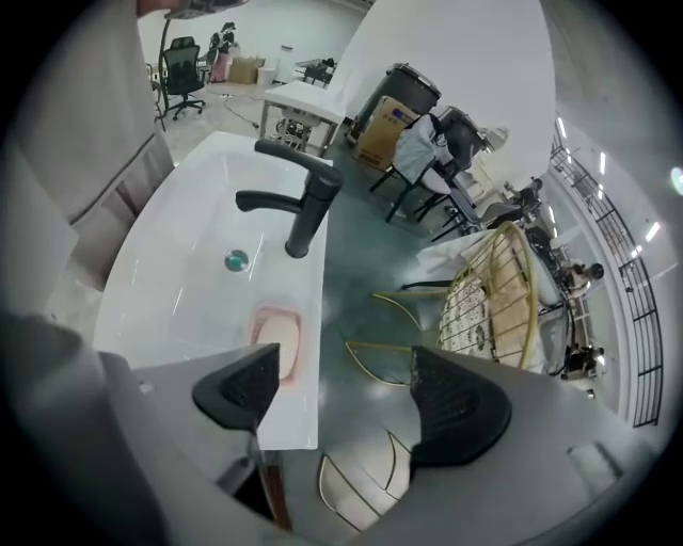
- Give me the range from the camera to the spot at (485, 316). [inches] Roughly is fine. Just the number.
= 20
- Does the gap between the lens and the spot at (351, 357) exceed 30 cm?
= Yes
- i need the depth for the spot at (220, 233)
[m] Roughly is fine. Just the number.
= 0.35
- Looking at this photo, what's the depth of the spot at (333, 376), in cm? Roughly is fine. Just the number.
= 67
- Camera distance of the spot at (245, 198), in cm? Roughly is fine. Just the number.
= 17
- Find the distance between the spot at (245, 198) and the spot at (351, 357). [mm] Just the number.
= 796
